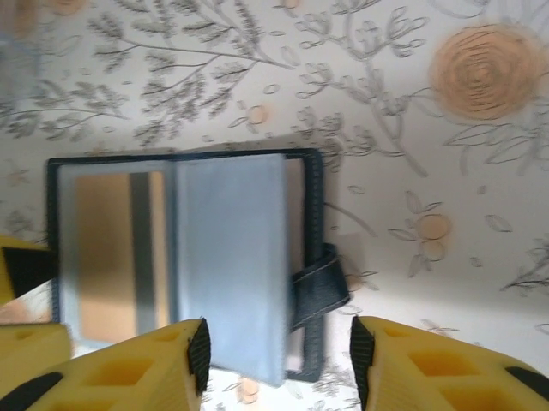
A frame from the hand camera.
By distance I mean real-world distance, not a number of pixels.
| Euclidean pixel x=348, y=393–pixel x=173, y=82 | 17 centimeters |
| nearer item, pixel x=1, y=100 vs pixel x=173, y=82 | pixel x=173, y=82 |
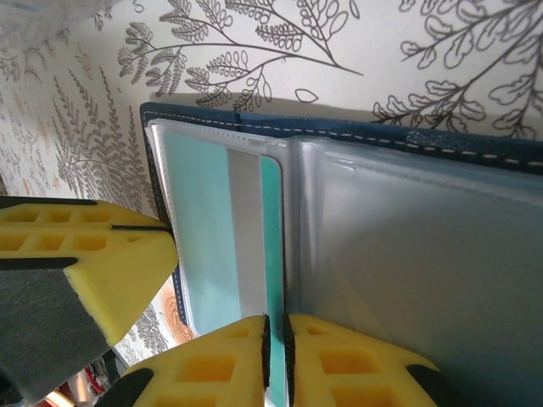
| Euclidean pixel x=86, y=360–pixel x=391, y=269 | 11 centimeters |
| nearer item, pixel x=264, y=43 vs pixel x=201, y=283 | pixel x=264, y=43 |
